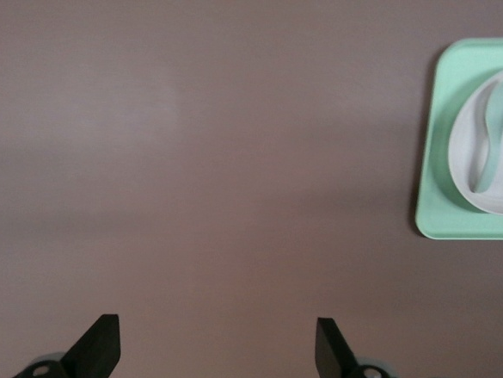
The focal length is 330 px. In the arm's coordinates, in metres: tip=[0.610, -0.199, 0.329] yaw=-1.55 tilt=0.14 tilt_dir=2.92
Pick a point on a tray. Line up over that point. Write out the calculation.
Tray: at (429, 171)
Spot straight below the gripper: (239, 202)
Error right in the picture ≈ 0.267 m
Error up in the picture ≈ 0.041 m
Picture right, in the arm's axes = (cos(yaw), sin(yaw)) = (cos(-1.55), sin(-1.55)) = (0.021, -1.000)
Picture up, in the arm's axes = (-sin(yaw), cos(yaw)) = (1.000, 0.021)
Move = error right × picture right + error up × picture up = 0.267 × (0.021, -1.000) + 0.041 × (1.000, 0.021) = (0.047, -0.266) m
New position = tip + move = (0.610, -0.199) + (0.047, -0.266) = (0.657, -0.465) m
Length of the move = √(0.047² + (-0.266)²) = 0.270 m
Lined up already (within 0.02 m)? 0.270 ≥ 0.02, so no
